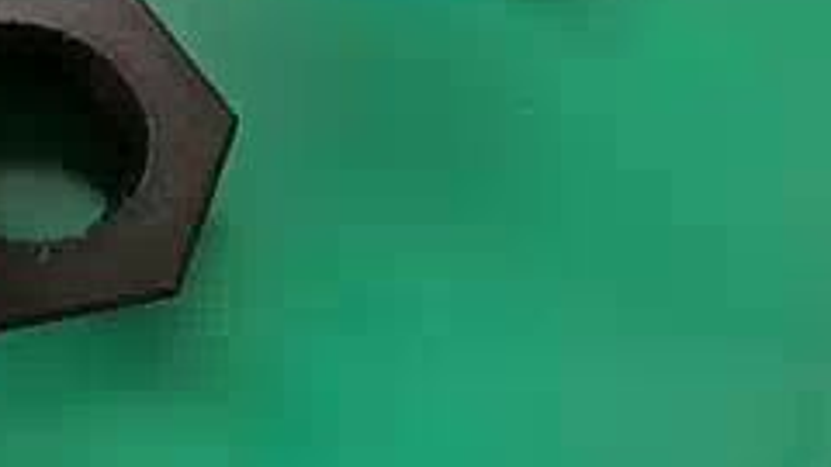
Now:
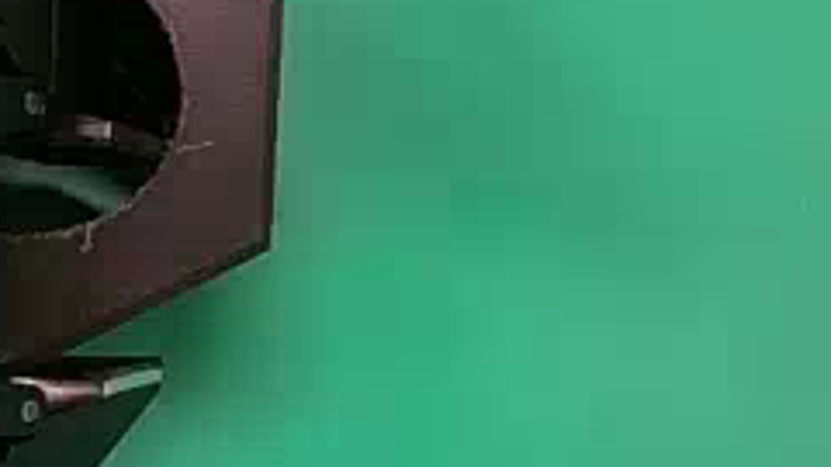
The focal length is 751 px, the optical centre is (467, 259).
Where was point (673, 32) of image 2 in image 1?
[569, 157]
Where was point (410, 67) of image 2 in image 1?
[311, 190]
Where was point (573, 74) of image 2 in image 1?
[466, 195]
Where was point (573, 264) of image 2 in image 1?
[450, 365]
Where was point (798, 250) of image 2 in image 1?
[677, 354]
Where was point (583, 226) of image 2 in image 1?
[464, 331]
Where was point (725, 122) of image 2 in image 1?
[613, 238]
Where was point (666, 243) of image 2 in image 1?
[544, 347]
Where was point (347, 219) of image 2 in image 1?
[239, 323]
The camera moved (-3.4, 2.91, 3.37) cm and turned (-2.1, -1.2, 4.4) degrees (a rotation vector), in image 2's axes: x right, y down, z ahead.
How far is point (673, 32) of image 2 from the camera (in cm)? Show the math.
Match in image 1: (569, 157)
Lens distortion: small
Corrected for the turn = (569, 157) rotated by (2.1, 1.2, -4.4) degrees = (576, 120)
Shift in x = 576 − 673 = -97 px
Pixels from centre = 576 − 467 = 109 px
Depth = (focal length × move right − pixels from centre × move ahead) ÷ shift = (751 × (-3.4) − 109 × 3.37) ÷ (-97) = (-2553.4 − 367.33) ÷ (-97) = -2920.73 ÷ (-97) = 30.1 cm
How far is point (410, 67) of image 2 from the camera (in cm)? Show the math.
Match in image 1: (311, 190)
Lens distortion: small
Corrected for the turn = (311, 190) rotated by (2.1, 1.2, -4.4) degrees = (321, 174)
Shift in y = 174 − 67 = 107 px
Pixels from centre = 174 − 259 = -85 px
Depth = (focal length × move down − pixels from centre × move ahead) ÷ shift = (751 × 2.91 − (-85) × 3.37) ÷ 107 = (2185.41 − (-286.45)) ÷ 107 = 2471.86 ÷ 107 = 23.1 cm
